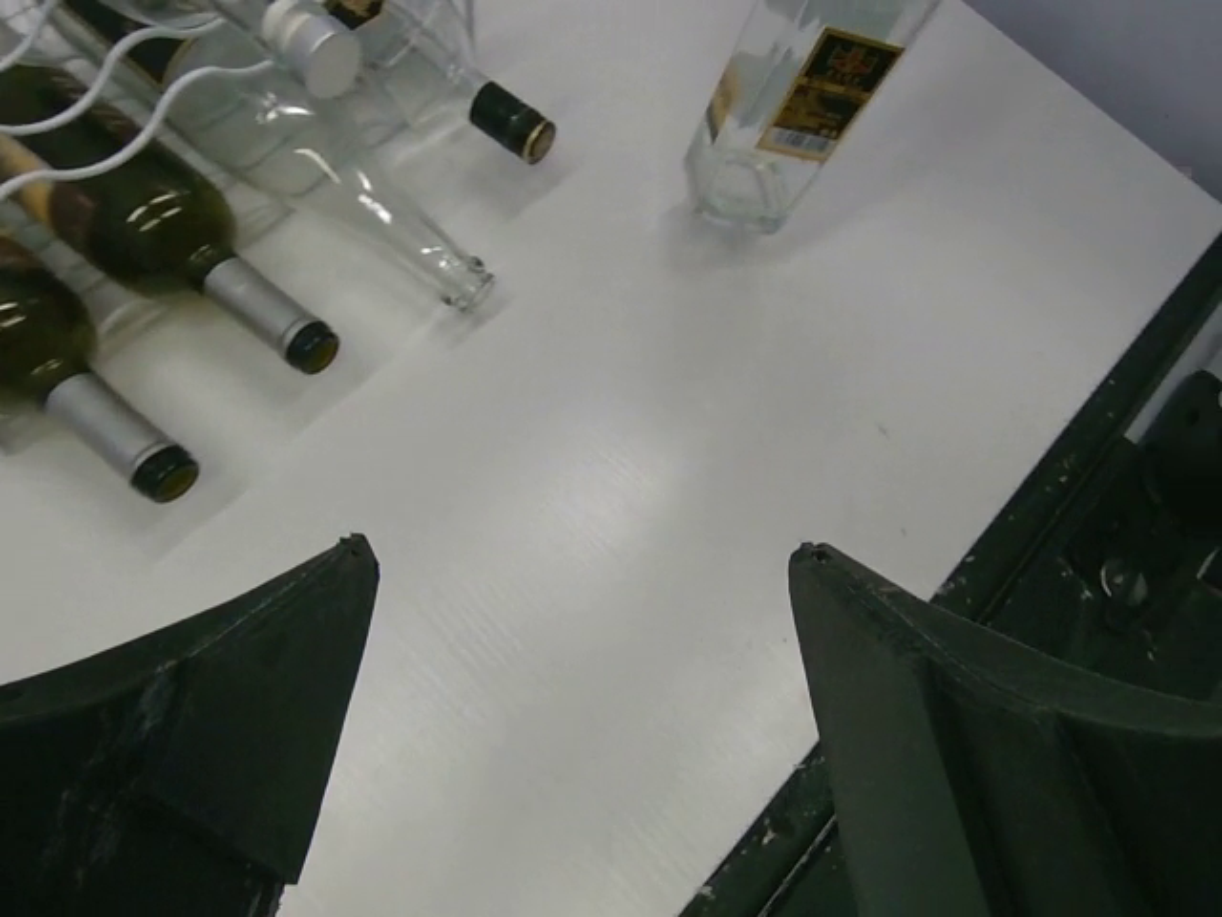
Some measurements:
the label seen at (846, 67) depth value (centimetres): 36
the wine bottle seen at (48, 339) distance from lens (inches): 14
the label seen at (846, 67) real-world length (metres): 0.07
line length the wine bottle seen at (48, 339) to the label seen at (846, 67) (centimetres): 41
